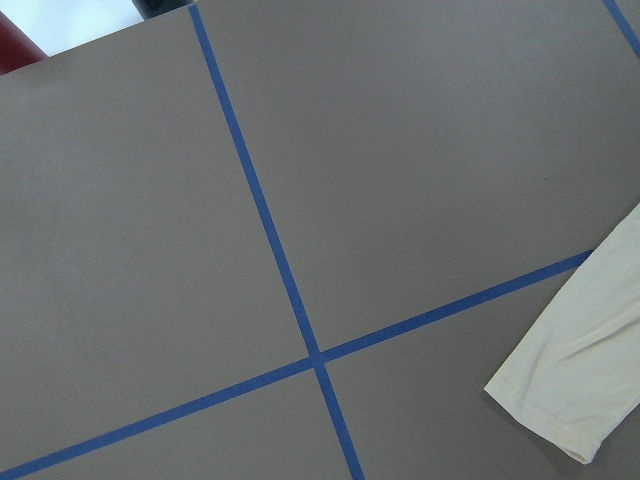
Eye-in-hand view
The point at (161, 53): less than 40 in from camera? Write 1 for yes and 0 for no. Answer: 1
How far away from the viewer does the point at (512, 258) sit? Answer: About 16.6 in
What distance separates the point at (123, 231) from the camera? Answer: About 17.9 in
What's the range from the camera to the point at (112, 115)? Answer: About 19.1 in
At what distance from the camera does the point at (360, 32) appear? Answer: About 19.1 in
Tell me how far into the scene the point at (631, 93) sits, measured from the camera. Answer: About 17.6 in
